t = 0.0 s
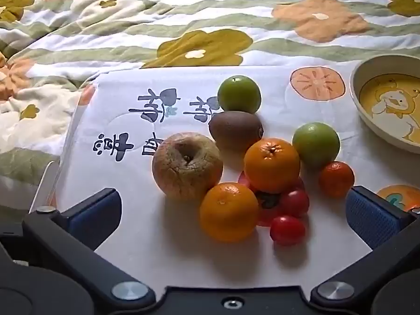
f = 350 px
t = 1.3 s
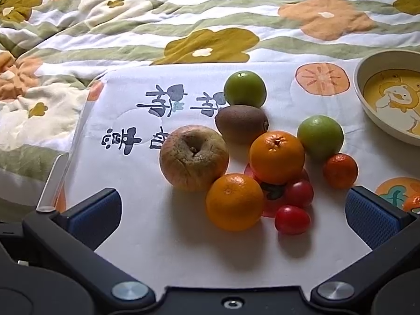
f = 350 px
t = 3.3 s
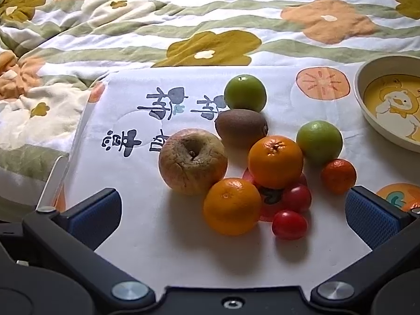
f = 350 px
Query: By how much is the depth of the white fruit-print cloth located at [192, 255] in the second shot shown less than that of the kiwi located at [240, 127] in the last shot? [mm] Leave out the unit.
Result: 93
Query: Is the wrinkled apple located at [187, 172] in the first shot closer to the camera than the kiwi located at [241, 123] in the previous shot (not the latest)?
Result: yes
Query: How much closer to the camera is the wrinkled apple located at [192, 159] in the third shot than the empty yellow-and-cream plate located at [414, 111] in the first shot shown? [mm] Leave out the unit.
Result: 104
